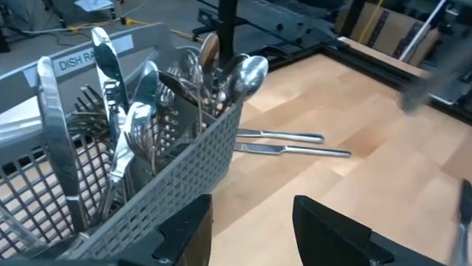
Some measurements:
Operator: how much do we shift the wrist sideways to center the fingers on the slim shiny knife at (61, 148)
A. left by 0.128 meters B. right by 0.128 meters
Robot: A
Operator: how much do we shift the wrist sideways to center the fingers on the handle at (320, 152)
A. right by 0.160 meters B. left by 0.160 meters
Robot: A
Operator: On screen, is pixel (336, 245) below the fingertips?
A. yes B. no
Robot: A
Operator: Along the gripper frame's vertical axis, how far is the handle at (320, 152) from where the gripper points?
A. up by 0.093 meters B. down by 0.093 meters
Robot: B
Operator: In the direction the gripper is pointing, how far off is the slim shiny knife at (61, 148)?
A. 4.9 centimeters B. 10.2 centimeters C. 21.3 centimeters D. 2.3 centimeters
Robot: B
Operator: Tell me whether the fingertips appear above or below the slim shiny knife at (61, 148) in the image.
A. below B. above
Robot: A
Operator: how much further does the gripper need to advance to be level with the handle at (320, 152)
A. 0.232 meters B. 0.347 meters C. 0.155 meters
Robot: B
